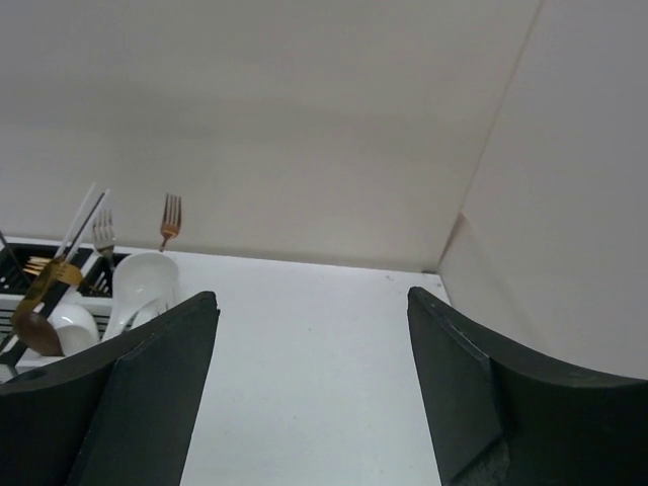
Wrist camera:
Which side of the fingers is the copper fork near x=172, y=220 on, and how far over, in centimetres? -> 20 to the left
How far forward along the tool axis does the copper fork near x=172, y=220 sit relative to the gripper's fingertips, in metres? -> 0.29
